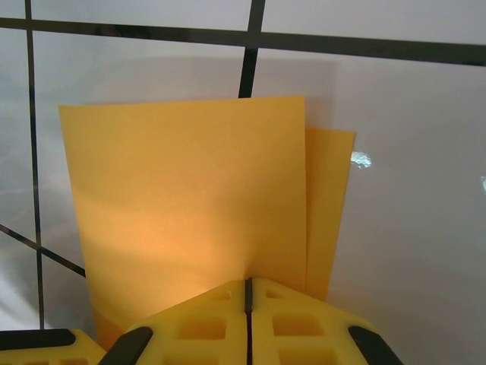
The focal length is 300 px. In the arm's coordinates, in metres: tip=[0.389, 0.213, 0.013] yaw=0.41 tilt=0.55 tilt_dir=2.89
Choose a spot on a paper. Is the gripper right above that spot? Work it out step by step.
Paper: at (190, 188)
Where the gripper would land: (252, 292)
Error right in the picture ≈ -0.019 m
Error up in the picture ≈ 0.033 m
Picture right, in the arm's axes = (cos(yaw), sin(yaw)) = (cos(0.41), sin(0.41)) = (0.917, 0.399)
Picture up, in the arm's axes = (-sin(yaw), cos(yaw)) = (-0.399, 0.917)
Move = error right * picture right + error up * picture up = -0.019 * (0.917, 0.399) + 0.033 * (-0.399, 0.917) = (-0.031, 0.023) m
Target = tip + move = (0.389, 0.213) + (-0.031, 0.023) = (0.358, 0.236) m
Length of the move = sqrt((-0.031)^2 + 0.023^2) = 0.039 m
Lined up (within 0.02 m)? 0.039 >= 0.02, so no
